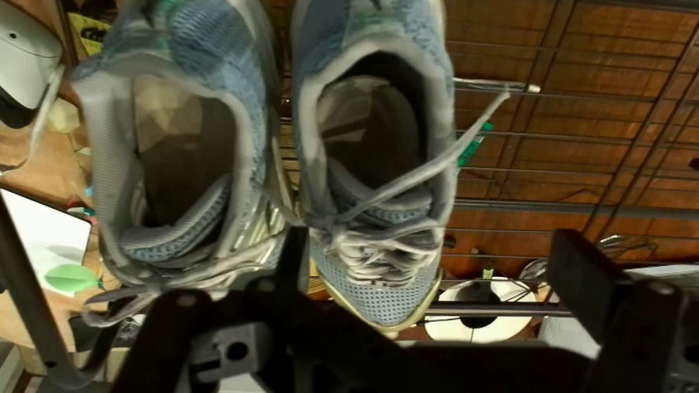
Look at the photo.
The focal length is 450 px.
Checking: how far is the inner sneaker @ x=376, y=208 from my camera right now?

around 213 mm

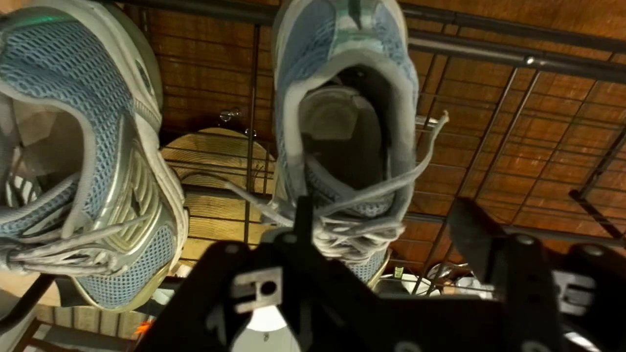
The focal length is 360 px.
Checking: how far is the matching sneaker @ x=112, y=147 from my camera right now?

around 215 mm

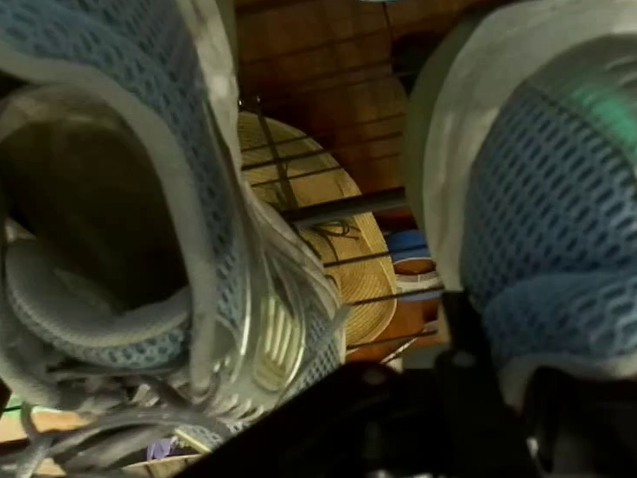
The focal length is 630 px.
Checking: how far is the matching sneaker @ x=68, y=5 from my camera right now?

around 132 mm

